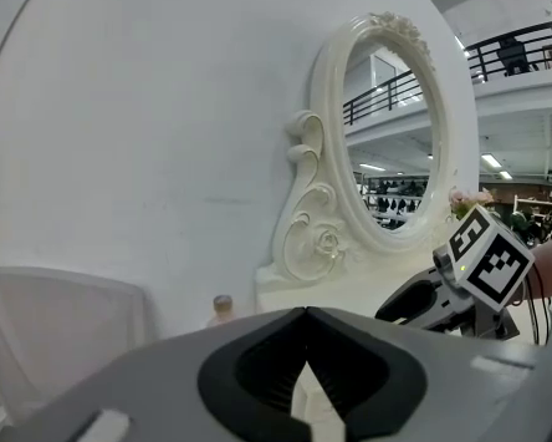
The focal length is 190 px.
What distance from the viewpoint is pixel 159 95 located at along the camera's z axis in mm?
266

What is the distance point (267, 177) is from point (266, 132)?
8.3 cm

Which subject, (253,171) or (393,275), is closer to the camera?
(253,171)

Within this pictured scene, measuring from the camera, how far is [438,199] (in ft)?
1.518

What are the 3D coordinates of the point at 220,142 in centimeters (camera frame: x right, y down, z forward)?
(-9.8, -13.4, 31.1)

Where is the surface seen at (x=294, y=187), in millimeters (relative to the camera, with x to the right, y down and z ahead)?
(33, -62, 343)

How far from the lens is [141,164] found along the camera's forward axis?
0.278m

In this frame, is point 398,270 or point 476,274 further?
point 398,270

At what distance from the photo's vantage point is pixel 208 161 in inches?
12.20

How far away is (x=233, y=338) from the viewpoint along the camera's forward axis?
0.224 ft

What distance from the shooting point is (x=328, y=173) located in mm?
327

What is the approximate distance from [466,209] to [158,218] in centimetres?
90.1

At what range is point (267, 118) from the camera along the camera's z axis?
326 millimetres

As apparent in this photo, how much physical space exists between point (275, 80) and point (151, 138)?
0.248 meters

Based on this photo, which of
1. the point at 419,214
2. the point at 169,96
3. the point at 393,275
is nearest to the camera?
the point at 169,96

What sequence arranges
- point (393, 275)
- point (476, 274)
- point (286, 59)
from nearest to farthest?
point (476, 274)
point (286, 59)
point (393, 275)

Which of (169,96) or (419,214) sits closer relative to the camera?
(169,96)

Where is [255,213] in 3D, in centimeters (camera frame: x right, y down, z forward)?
(-3.7, -1.4, 34.4)

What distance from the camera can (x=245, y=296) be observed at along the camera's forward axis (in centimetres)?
35.3

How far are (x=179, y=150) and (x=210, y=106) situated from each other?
0.092 m

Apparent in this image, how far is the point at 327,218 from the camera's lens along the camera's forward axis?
34.6 cm

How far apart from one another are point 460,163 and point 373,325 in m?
0.831

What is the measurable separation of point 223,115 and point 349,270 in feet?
1.318
